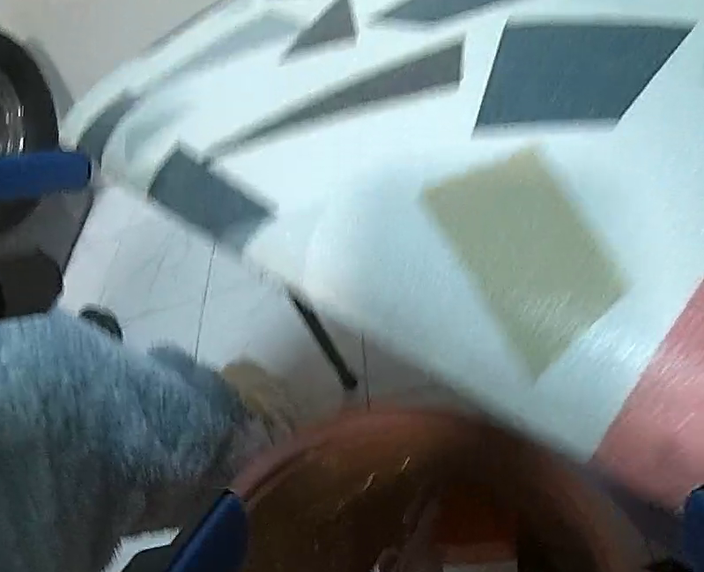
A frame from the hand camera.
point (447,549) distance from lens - 0.347 meters
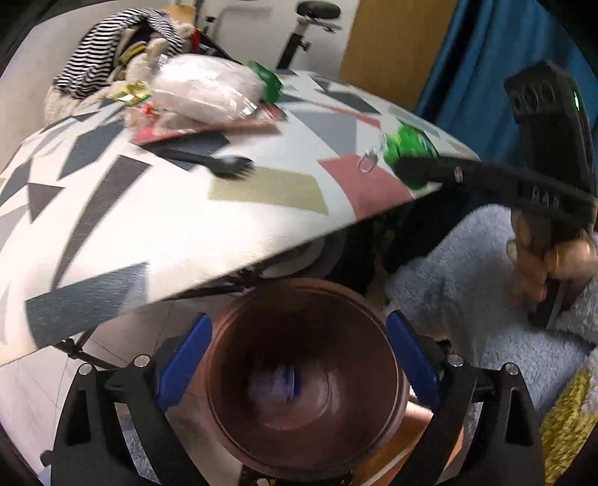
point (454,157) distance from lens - 0.103 meters
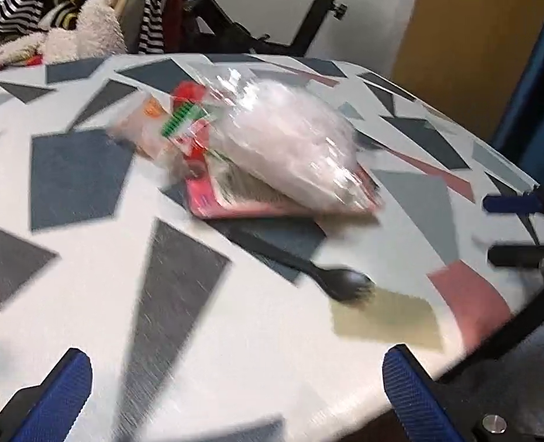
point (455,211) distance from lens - 0.350 meters
